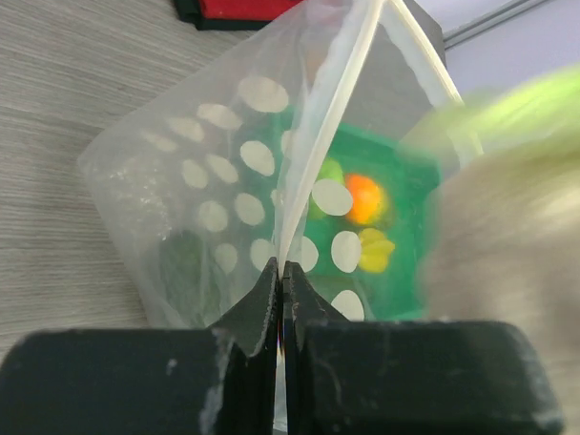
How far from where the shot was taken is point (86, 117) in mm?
303

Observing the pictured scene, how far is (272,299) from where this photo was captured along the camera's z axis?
10.3cm

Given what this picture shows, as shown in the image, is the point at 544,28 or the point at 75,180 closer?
the point at 75,180

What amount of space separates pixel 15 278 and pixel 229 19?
1.040 feet

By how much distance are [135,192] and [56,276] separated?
0.089m

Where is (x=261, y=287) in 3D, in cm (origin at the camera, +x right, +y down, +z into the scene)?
(-0.8, 2.1, 11.1)

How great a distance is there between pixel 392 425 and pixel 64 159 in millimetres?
321

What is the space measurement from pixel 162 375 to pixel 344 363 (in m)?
0.016

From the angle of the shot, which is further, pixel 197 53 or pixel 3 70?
pixel 197 53

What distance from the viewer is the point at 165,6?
0.373 metres

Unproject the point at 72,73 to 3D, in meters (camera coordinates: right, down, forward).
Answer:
(-0.176, -0.116, 0.301)

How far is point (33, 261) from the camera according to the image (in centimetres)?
26.2

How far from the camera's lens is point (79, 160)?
294 mm

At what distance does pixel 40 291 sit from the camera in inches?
10.31

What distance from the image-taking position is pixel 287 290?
0.107m

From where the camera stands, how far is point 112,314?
0.292m

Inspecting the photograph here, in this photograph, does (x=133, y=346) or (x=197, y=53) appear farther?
(x=197, y=53)

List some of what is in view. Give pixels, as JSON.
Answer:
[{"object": "zip-top bag", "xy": [177, 180]}]
